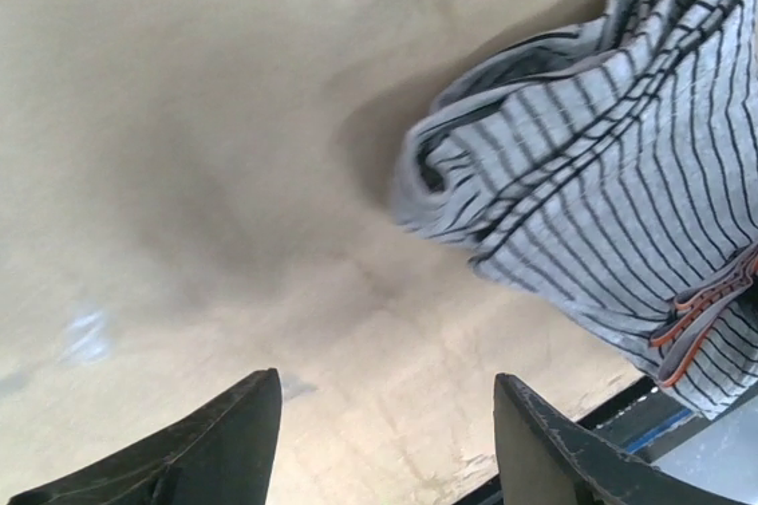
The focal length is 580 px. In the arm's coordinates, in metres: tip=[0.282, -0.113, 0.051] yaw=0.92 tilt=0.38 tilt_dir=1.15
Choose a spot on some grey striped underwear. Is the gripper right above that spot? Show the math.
Grey striped underwear: pixel (583, 168)
Spot straight below the gripper: (341, 279)
Error right in the image ≈ 0.073 m
Error up in the image ≈ 0.029 m
Image right, in the arm's axes = (cos(yaw), sin(yaw)) = (cos(0.92), sin(0.92)) = (0.606, 0.796)
Image up, in the arm's axes = (-sin(yaw), cos(yaw)) = (-0.796, 0.606)
Move = error right × image right + error up × image up = 0.073 × (0.606, 0.796) + 0.029 × (-0.796, 0.606) = (0.021, 0.076) m
Goal = tip + move = (0.282, -0.113) + (0.021, 0.076) = (0.303, -0.037) m
Length of the move = √(0.021² + 0.076²) = 0.079 m
Lined up (within 0.02 m)? 0.079 ≥ 0.02, so no
